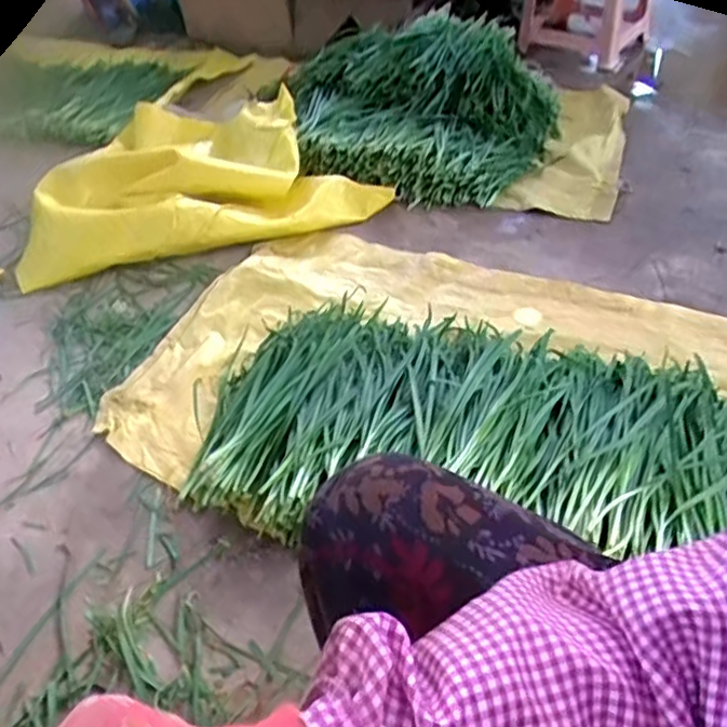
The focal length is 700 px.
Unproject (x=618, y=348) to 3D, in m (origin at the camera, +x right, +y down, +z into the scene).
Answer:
(0.371, -0.022, 1.014)

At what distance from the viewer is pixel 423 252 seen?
120.4 centimetres

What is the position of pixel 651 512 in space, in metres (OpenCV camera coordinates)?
(0.282, 0.146, 0.682)

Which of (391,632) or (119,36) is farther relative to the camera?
(119,36)

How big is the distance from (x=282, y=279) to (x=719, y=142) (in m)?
0.915

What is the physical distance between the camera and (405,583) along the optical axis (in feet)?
1.236

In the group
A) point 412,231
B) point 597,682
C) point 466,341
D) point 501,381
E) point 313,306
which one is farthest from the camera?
point 412,231

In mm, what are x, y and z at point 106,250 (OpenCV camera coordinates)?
(-431, -190, 1169)

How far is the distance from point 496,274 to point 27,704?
862mm

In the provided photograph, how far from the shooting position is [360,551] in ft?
1.273

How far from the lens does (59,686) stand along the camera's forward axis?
702mm

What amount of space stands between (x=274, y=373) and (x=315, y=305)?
189mm

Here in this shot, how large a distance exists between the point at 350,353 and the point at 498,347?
198 millimetres

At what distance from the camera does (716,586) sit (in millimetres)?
304

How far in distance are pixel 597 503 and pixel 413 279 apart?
0.559 metres

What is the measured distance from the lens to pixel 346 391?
882mm

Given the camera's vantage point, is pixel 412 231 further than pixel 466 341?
Yes

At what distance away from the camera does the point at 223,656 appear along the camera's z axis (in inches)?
28.25

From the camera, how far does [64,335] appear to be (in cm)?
108.8

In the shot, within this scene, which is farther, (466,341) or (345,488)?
(466,341)

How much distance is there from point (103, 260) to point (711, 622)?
43.12 inches

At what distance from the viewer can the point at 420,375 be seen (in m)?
0.858

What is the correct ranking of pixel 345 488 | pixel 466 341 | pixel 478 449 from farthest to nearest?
1. pixel 466 341
2. pixel 478 449
3. pixel 345 488
